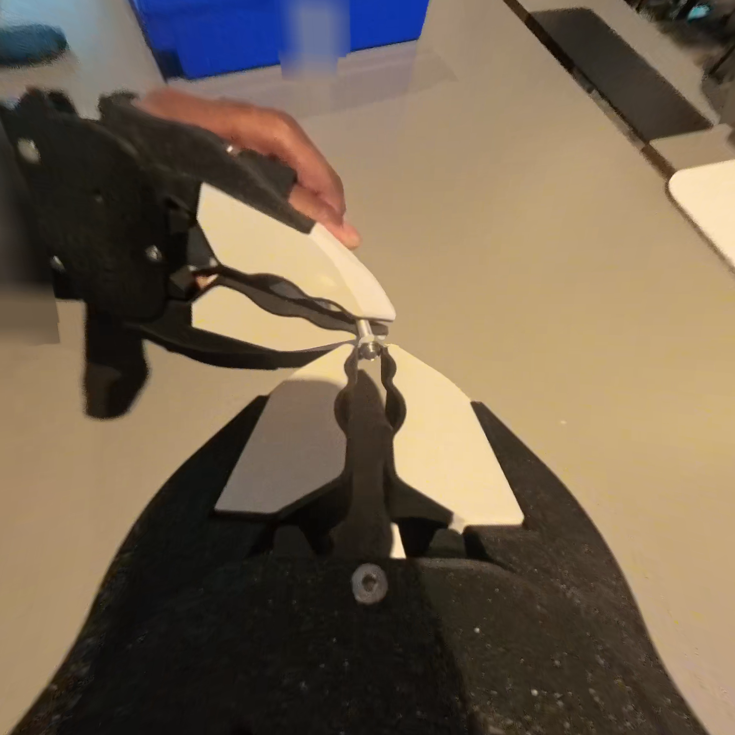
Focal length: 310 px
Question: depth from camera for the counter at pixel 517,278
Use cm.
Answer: 24.3 centimeters.

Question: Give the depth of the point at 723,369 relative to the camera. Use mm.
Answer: 224 millimeters.

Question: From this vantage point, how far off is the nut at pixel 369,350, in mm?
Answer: 132 millimeters.

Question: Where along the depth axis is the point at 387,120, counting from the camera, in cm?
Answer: 30.3 centimeters.

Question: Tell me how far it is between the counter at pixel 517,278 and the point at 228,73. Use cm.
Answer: 35.0 centimeters.

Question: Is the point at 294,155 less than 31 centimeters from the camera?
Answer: Yes.

